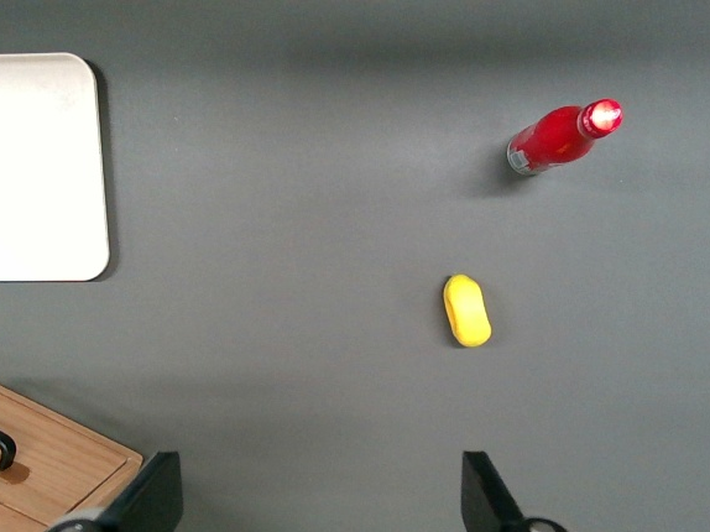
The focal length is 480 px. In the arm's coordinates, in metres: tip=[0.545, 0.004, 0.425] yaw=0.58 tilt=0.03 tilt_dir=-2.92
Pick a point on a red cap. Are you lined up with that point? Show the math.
Red cap: at (603, 116)
Where the gripper would land: (351, 300)
Gap right in the image ≈ 0.207 m
Gap up in the image ≈ 0.166 m
Image right, in the arm's axes = (cos(yaw), sin(yaw)) = (cos(0.58), sin(0.58)) = (0.836, 0.548)
Image up, in the arm's axes = (-sin(yaw), cos(yaw)) = (-0.548, 0.836)
Move = gap right × image right + gap up × image up = 0.207 × (0.836, 0.548) + 0.166 × (-0.548, 0.836) = (0.082, 0.252) m
New position = tip + move = (0.545, 0.004) + (0.082, 0.252) = (0.627, 0.256) m
Distance to move = √(0.082² + 0.252²) = 0.265 m
Lined up (within 0.02 m)? 0.265 ≥ 0.02, so no
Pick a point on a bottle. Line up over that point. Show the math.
Bottle: at (564, 135)
Where the gripper would land: (351, 300)
Gap right in the image ≈ 0.194 m
Gap up in the image ≈ 0.161 m
Image right, in the arm's axes = (cos(yaw), sin(yaw)) = (cos(0.58), sin(0.58)) = (0.836, 0.548)
Image up, in the arm's axes = (-sin(yaw), cos(yaw)) = (-0.548, 0.836)
Move = gap right × image right + gap up × image up = 0.194 × (0.836, 0.548) + 0.161 × (-0.548, 0.836) = (0.074, 0.241) m
New position = tip + move = (0.545, 0.004) + (0.074, 0.241) = (0.619, 0.245) m
Distance to move = √(0.074² + 0.241²) = 0.252 m
Lined up before moving (within 0.02 m)? 0.252 ≥ 0.02, so no
